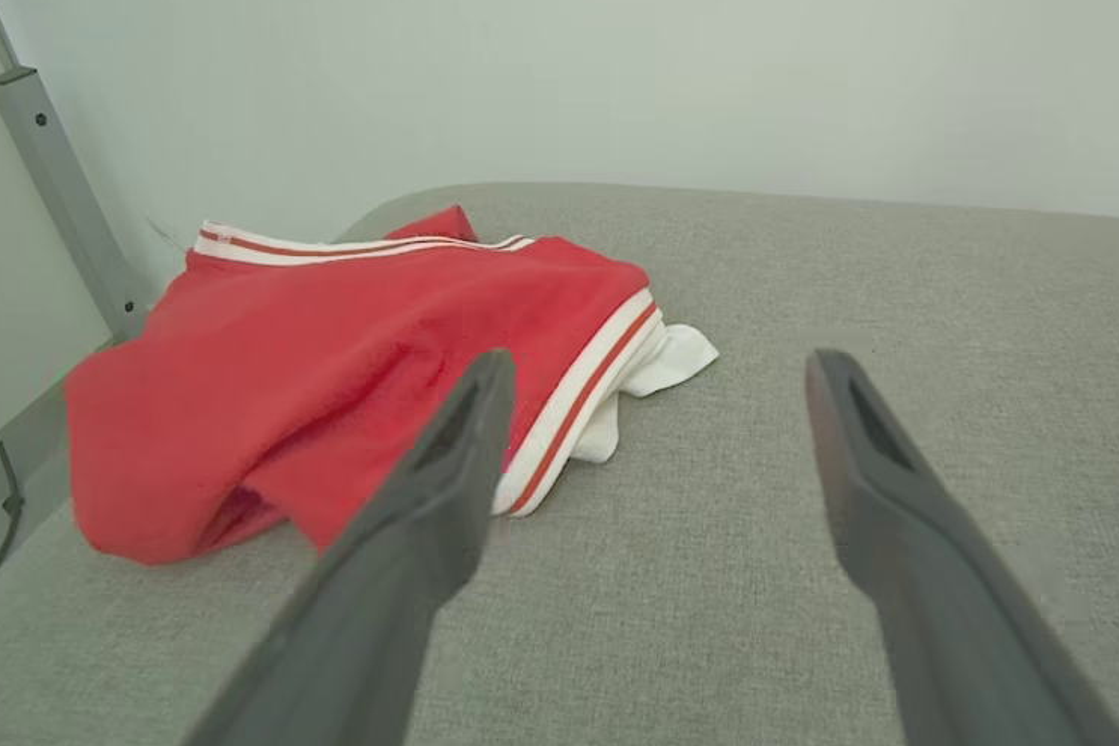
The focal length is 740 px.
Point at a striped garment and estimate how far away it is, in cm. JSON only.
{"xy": [339, 376], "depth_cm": 25.5}
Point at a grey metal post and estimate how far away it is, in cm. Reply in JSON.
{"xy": [59, 181], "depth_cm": 69.5}
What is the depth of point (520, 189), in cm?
51.3
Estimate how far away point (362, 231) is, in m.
0.483
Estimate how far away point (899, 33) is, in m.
0.577
